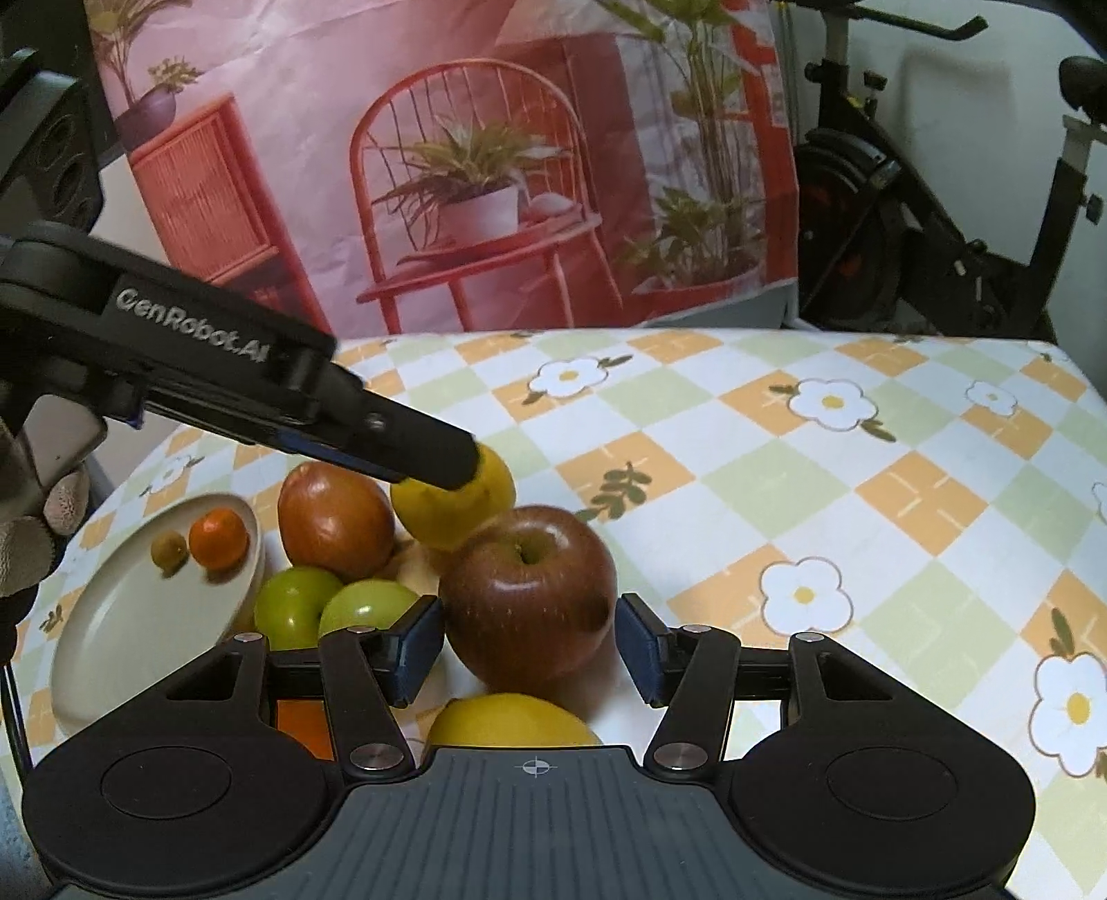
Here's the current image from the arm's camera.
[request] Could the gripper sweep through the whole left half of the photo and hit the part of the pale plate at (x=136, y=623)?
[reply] yes
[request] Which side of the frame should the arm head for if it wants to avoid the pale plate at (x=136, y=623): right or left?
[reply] right
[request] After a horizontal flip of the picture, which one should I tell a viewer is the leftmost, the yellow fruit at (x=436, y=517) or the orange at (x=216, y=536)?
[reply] the yellow fruit
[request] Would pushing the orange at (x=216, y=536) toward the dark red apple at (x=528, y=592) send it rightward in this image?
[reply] yes
